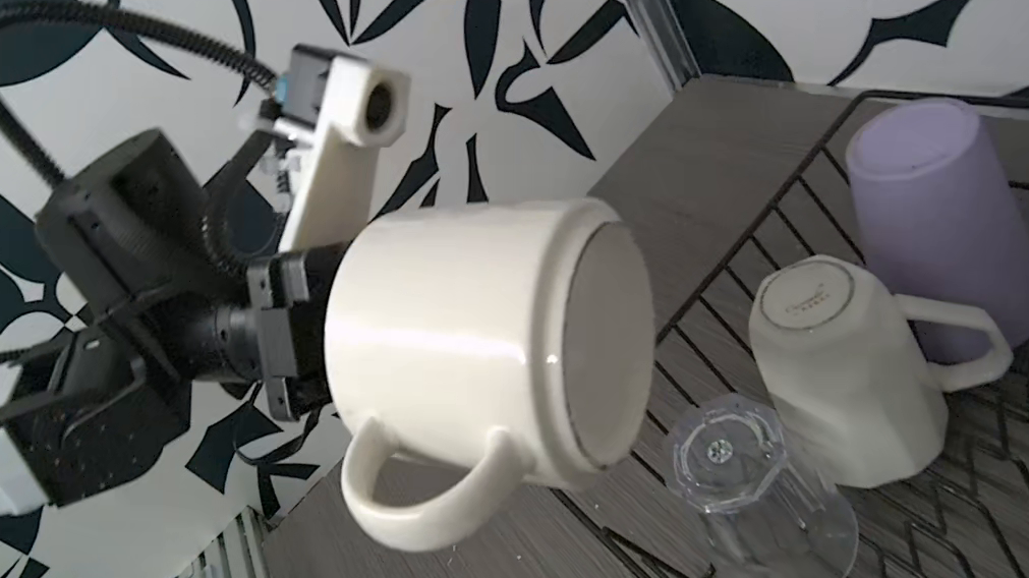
<question>To pick up the white mug at 492,304, how wide is it across?</question>
<answer>about 10.1cm</answer>
